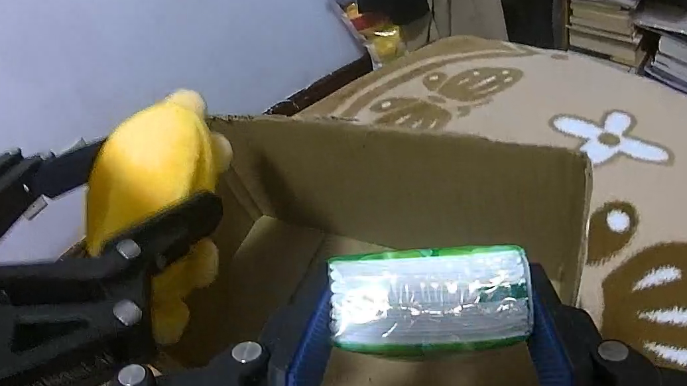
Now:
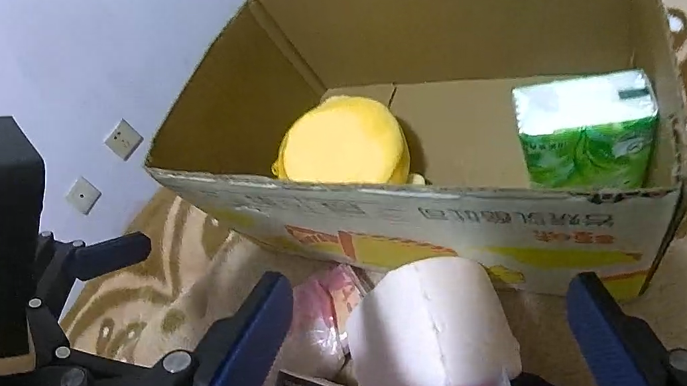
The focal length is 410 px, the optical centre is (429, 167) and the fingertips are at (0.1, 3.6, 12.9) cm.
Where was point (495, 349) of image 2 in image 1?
out of view
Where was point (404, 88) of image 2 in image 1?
[333, 240]
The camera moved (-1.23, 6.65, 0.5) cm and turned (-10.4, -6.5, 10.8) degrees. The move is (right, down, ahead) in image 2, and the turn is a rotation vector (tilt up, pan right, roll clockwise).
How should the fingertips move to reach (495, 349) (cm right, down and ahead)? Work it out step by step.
In image 1: out of view, so can't triangulate
Depth ≈ 13.1 cm
Right of the camera ≈ 2.3 cm
Down from the camera ≈ 6.3 cm
From the fingertips = (right, down, depth) - fingertips = (2.3, 6.3, 13.1) - (0.1, 3.6, 12.9) = (2.2, 2.7, 0.2) cm
Would closing now pinch that exact spot? no
